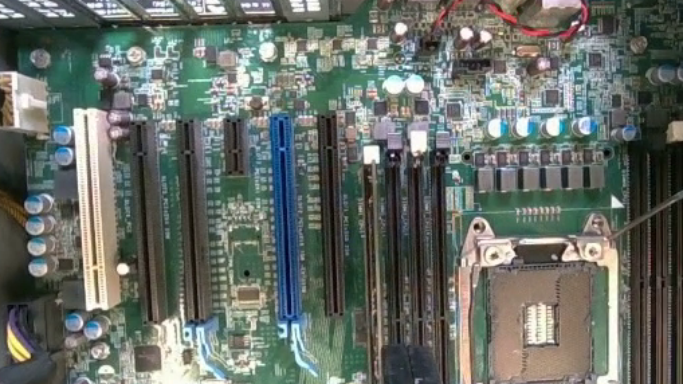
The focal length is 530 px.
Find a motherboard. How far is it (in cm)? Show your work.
Pixel: (269, 202)
Edge pixels: (30, 247), (682, 186)
Size in pixels = √((682 − 30)² + (247 − 186)²) = 655 px
Physical size ≈ 29.6 cm
Depth = focal length × physical size / size in pixels = 530 × 29.6 / 655 = 24.0 cm
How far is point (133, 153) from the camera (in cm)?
22.9
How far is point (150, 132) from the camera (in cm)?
23.2
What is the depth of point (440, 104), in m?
0.24
